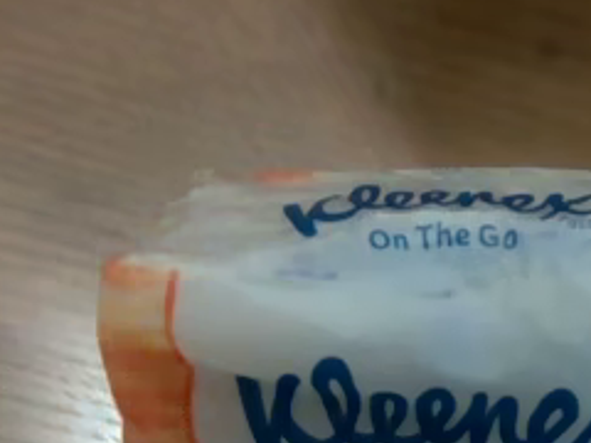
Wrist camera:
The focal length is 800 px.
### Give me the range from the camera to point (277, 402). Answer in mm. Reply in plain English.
From the lens, point (277, 402) is about 59 mm away.

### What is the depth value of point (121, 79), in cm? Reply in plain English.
The estimated depth of point (121, 79) from the camera is 17.7 cm.

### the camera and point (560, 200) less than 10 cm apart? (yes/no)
Yes

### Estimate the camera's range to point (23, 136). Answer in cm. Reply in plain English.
The depth of point (23, 136) is 18.2 cm.

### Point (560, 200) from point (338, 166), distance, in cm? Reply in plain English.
In the real scene, point (560, 200) and point (338, 166) are separated by 11.3 cm, point to point.

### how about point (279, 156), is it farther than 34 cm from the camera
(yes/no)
No

